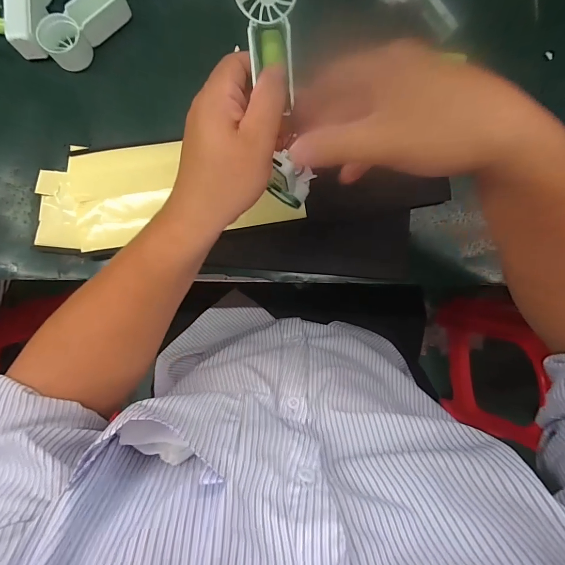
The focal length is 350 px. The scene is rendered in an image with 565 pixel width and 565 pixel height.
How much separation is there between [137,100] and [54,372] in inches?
12.23

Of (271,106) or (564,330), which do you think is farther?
(564,330)

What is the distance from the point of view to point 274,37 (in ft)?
0.74

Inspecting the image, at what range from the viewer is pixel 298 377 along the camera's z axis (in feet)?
1.10

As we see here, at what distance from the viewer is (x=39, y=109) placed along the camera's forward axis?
347 millimetres

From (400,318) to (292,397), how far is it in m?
0.33

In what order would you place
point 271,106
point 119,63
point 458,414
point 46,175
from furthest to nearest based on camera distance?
point 458,414
point 119,63
point 46,175
point 271,106

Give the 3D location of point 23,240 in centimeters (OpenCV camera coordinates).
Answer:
(-26.2, -4.3, 34.7)

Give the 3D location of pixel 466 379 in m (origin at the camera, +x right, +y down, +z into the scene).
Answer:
(0.509, 0.265, 0.987)

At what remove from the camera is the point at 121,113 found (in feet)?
1.25

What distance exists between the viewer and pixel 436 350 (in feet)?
3.59

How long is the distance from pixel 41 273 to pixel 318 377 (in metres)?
0.29

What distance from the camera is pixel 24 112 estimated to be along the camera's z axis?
13.64 inches

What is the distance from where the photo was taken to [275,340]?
15.30 inches

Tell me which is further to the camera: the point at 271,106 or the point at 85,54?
the point at 85,54

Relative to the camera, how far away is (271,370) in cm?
33.9

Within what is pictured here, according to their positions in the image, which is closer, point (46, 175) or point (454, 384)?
point (46, 175)

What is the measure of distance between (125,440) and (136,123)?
13.26 inches

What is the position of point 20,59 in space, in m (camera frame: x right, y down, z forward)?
(-0.275, -0.233, 0.346)

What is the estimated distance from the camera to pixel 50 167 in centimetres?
34.5

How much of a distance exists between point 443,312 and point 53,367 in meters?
1.05

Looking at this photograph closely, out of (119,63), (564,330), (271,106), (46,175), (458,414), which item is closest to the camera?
(271,106)
